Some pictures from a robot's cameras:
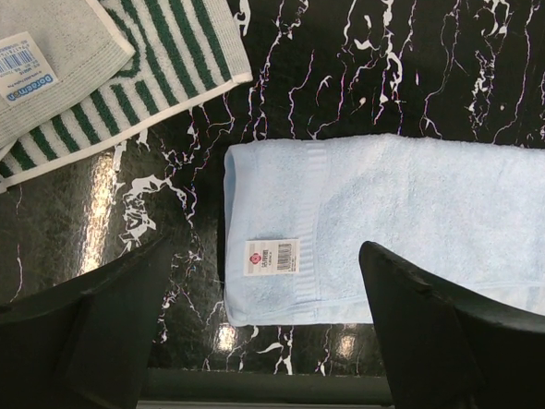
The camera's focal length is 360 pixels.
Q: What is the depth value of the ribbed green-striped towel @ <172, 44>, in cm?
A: 26.7 centimeters
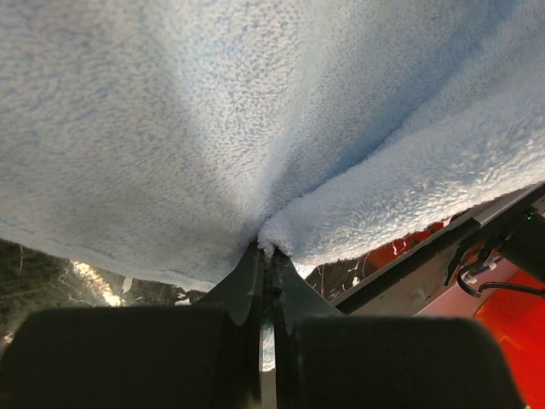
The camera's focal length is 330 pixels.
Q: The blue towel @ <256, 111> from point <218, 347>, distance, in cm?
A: 8.2 centimeters
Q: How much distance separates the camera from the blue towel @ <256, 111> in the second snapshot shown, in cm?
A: 10.3 centimeters
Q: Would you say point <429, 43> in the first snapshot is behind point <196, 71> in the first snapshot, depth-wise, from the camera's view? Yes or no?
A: yes
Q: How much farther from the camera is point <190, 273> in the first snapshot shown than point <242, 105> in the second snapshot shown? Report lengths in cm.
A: 19.6 centimeters
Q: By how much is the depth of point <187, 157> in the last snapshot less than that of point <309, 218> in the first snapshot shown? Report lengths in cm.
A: 20.6 centimeters
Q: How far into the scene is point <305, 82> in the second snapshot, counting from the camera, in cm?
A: 10.7 centimeters
